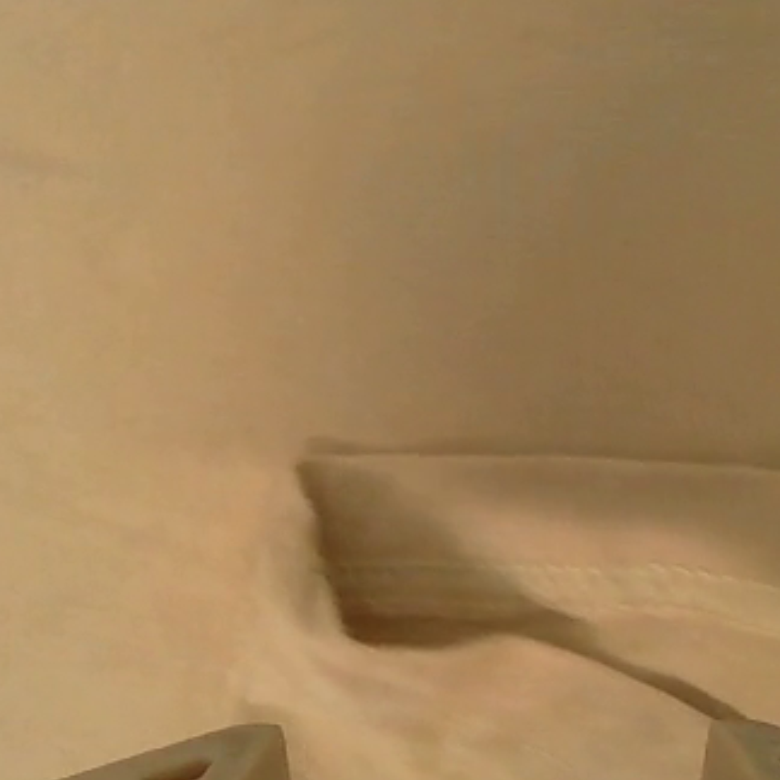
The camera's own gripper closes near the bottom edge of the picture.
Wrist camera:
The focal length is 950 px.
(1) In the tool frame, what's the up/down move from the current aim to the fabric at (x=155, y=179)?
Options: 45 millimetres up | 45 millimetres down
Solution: 45 millimetres up
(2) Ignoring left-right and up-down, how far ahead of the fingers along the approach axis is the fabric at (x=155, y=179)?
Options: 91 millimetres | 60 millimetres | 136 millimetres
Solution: 60 millimetres
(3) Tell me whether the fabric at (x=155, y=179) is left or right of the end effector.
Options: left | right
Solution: left
